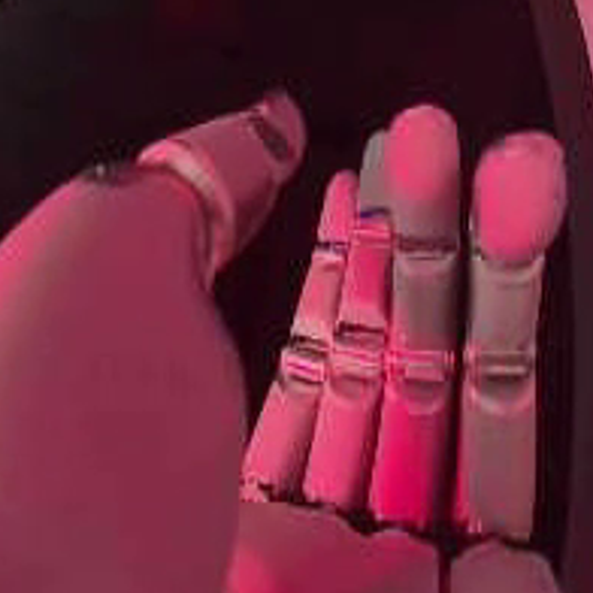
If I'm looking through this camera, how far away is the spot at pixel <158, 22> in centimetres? roughly 101.9 cm
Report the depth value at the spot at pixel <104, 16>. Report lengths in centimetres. roughly 107.2 cm
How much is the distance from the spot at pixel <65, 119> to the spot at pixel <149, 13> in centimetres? roughly 35.9 cm
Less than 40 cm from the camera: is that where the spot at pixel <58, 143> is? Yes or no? no
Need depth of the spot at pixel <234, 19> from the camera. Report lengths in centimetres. roughly 97.0 cm
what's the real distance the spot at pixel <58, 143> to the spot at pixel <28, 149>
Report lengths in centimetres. roughly 11.2 cm
